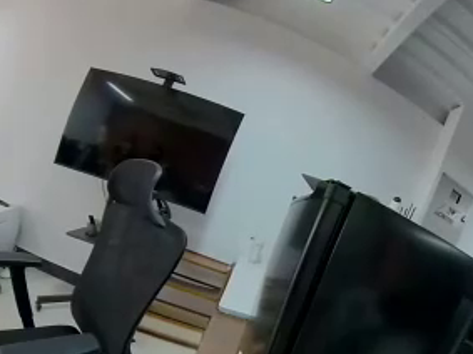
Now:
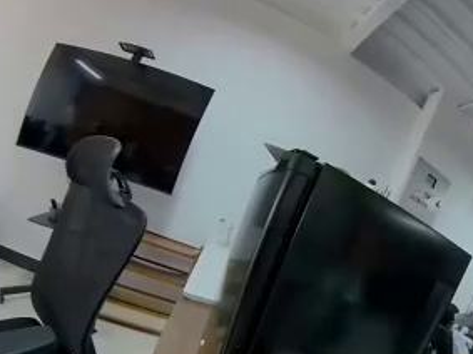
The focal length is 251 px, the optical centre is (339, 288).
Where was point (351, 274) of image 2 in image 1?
[380, 292]
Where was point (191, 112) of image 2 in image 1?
[222, 135]
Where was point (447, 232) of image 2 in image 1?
[469, 249]
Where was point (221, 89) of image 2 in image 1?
[250, 113]
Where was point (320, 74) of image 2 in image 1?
[343, 96]
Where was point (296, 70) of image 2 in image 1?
[320, 93]
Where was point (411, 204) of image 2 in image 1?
[436, 220]
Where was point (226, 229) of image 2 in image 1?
[256, 247]
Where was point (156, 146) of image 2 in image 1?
[188, 166]
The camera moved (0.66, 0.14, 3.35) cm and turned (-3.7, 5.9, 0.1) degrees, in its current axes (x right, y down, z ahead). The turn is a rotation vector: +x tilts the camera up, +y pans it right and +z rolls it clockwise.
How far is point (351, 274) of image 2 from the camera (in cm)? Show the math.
In image 1: (380, 292)
Lens distortion: small
Without the rotation = (380, 292) rotated by (3.7, -5.9, -0.1) degrees = (354, 276)
Disparity in x = 354 - 351 = 3 px, too small to triangulate
Depth by eye ≈ 35.8 cm
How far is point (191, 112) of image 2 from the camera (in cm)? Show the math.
In image 1: (222, 135)
Lens distortion: too large to triangulate
Depth by eye ≈ 121.5 cm
